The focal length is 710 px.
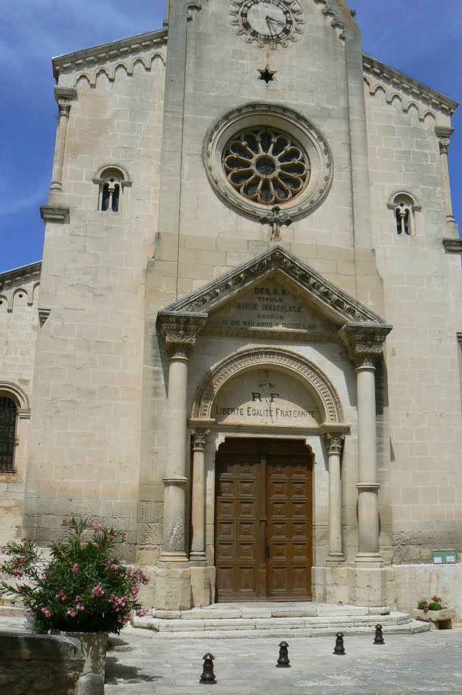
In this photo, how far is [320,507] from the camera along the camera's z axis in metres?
16.5

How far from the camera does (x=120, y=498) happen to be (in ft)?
52.1

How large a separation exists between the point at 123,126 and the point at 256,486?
956cm

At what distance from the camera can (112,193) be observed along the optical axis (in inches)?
700

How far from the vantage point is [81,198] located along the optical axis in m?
17.4

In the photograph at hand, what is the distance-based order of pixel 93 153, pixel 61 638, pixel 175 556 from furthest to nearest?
1. pixel 93 153
2. pixel 175 556
3. pixel 61 638

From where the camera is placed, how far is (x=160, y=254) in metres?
17.0

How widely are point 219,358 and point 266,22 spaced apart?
9711 mm

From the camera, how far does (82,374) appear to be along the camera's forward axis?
16344 mm

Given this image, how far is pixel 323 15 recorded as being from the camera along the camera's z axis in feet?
65.3

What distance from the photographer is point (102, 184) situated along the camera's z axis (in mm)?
17734

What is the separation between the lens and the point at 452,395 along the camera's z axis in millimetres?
17891

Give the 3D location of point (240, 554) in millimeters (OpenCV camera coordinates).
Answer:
(209, 4703, 16219)

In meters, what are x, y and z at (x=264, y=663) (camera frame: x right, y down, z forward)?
(0.53, 4.95, 11.16)

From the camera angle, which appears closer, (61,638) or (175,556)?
(61,638)

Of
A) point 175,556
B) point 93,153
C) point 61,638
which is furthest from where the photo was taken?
point 93,153

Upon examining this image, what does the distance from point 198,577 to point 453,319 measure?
9143 millimetres

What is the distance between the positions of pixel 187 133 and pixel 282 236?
11.7ft

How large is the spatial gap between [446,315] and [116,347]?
333 inches

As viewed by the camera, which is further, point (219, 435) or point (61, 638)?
point (219, 435)

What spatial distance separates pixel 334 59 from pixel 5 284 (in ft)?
35.5

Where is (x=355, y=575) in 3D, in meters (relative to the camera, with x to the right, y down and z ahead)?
(2.71, 4.98, 15.53)

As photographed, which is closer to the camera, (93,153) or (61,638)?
(61,638)
